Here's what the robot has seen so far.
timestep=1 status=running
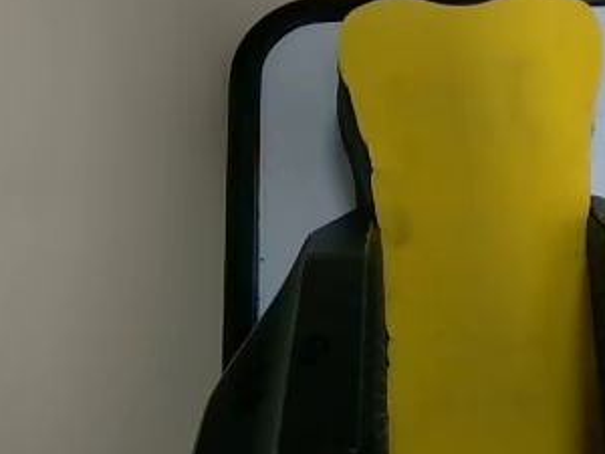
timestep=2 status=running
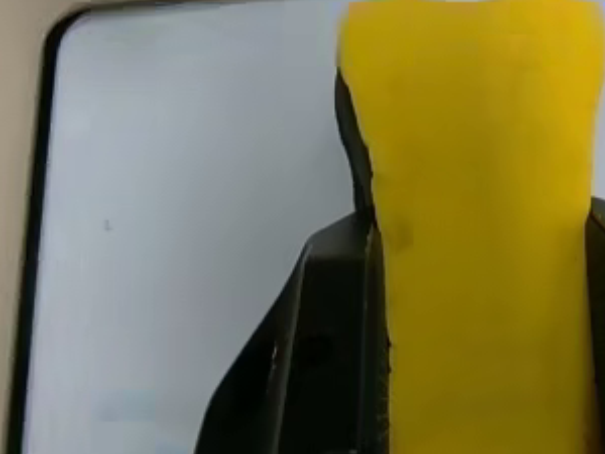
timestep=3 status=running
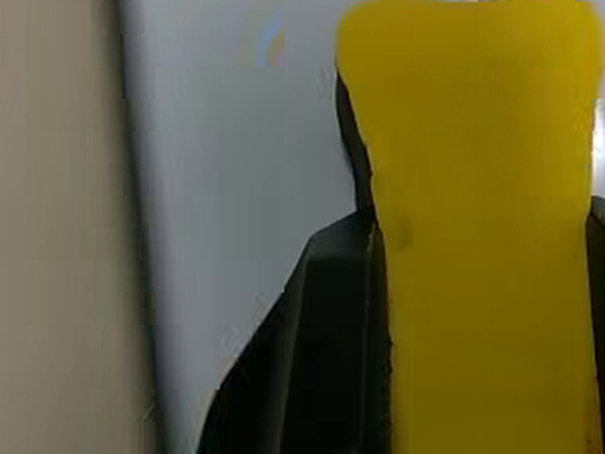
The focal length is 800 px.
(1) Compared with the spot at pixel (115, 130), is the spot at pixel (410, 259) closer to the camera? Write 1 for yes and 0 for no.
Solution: 1
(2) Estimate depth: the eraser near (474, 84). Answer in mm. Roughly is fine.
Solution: 91 mm
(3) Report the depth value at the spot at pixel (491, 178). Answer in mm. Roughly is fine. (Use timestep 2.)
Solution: 91 mm
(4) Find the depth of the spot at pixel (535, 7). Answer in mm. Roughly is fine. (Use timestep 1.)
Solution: 98 mm
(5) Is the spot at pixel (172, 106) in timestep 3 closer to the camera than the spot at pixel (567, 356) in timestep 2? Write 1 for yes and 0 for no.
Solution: 0
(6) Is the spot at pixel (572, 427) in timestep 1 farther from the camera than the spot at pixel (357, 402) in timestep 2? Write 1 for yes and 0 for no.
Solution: 1
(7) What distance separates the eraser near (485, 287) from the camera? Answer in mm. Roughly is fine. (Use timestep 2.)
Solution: 88 mm
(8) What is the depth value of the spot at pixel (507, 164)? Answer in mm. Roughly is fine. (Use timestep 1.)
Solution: 91 mm
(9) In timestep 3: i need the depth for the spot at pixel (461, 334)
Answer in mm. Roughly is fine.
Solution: 85 mm
